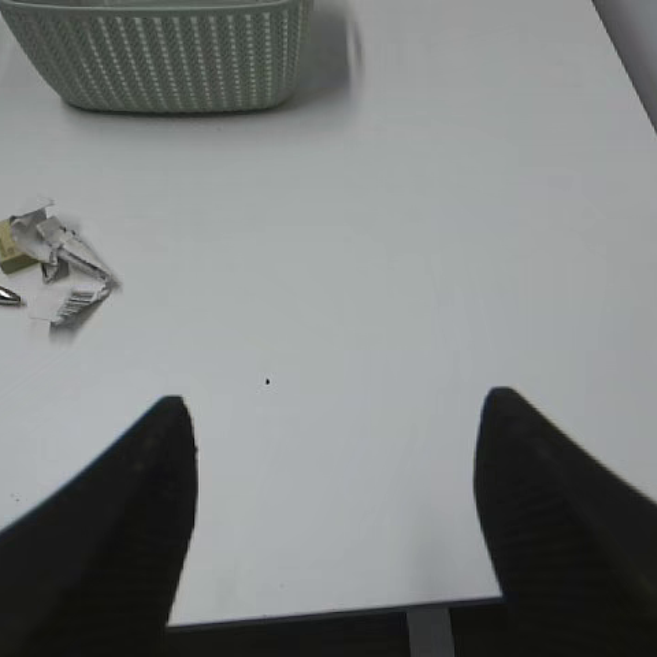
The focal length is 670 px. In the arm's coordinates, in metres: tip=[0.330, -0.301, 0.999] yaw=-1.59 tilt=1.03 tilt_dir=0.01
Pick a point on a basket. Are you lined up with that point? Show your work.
Basket: at (114, 55)
Spot straight below the gripper: (355, 643)
Offset right in the picture ≈ -0.144 m
Offset up in the picture ≈ 0.327 m
Picture right, in the arm's axes = (cos(yaw), sin(yaw)) = (cos(-1.59), sin(-1.59)) = (-0.019, -1.000)
Picture up, in the arm's axes = (-sin(yaw), cos(yaw)) = (1.000, -0.019)
Move = offset right × picture right + offset up × picture up = -0.144 × (-0.019, -1.000) + 0.327 × (1.000, -0.019) = (0.330, 0.138) m
New position = tip + move = (0.330, -0.301) + (0.330, 0.138) = (0.660, -0.163) m
Distance to move = √(0.330² + 0.138²) = 0.358 m
Lined up (within 0.02 m)? 0.358 ≥ 0.02, so no
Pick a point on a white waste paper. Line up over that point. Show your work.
White waste paper: at (40, 236)
Spot straight below the gripper: (355, 643)
Offset right in the picture ≈ -0.177 m
Offset up in the picture ≈ 0.211 m
Picture right, in the arm's axes = (cos(yaw), sin(yaw)) = (cos(-1.59), sin(-1.59)) = (-0.019, -1.000)
Picture up, in the arm's axes = (-sin(yaw), cos(yaw)) = (1.000, -0.019)
Move = offset right × picture right + offset up × picture up = -0.177 × (-0.019, -1.000) + 0.211 × (1.000, -0.019) = (0.214, 0.173) m
New position = tip + move = (0.330, -0.301) + (0.214, 0.173) = (0.544, -0.128) m
Distance to move = √(0.214² + 0.173²) = 0.275 m
Already lined up (within 0.02 m)? 0.275 ≥ 0.02, so no
